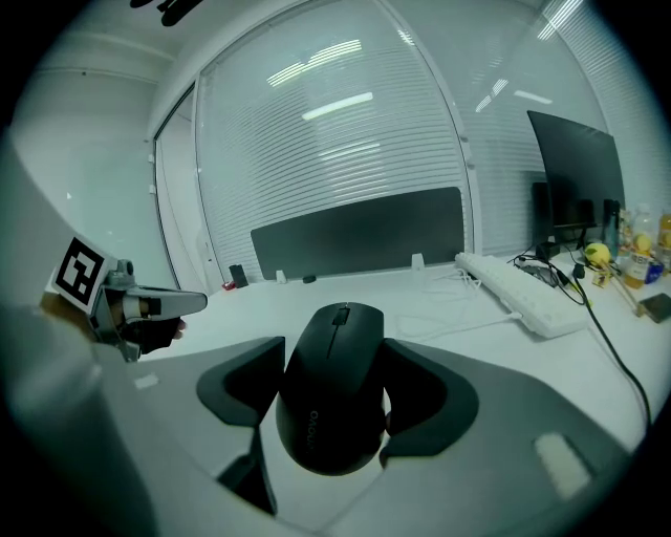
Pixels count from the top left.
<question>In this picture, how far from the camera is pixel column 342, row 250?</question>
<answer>54.2 cm.</answer>
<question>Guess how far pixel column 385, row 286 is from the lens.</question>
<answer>42.7 cm.</answer>
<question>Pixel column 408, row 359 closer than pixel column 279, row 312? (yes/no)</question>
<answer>Yes.</answer>
